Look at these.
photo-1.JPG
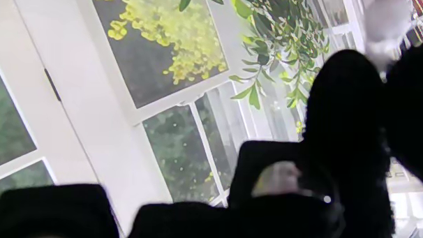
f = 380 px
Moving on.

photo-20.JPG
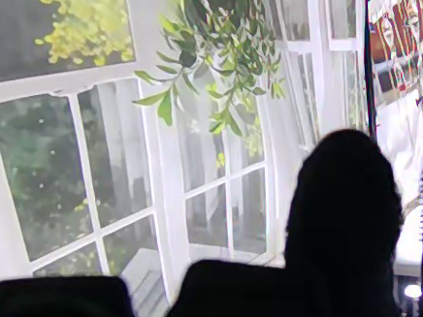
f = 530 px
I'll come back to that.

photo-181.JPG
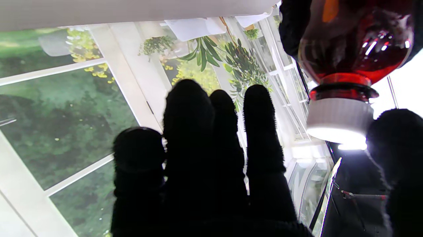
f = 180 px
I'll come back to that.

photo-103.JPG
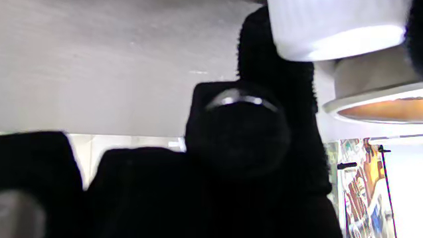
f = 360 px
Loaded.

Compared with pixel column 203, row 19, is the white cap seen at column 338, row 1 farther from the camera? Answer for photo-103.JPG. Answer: No.
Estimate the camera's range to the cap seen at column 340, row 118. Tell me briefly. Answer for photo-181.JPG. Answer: Maybe 87 millimetres.
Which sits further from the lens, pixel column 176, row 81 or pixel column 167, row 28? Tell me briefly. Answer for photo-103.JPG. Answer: I think pixel column 176, row 81.
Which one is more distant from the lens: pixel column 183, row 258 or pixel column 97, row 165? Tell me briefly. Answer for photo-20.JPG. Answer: Probably pixel column 183, row 258.
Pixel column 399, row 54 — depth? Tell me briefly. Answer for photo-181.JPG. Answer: About 91 millimetres.
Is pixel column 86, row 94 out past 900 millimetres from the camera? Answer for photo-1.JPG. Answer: No.
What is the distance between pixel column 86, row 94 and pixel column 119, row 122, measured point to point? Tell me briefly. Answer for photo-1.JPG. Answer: 54 millimetres or so.
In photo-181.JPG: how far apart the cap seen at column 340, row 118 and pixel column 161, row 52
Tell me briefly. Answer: About 515 millimetres, straight-line.
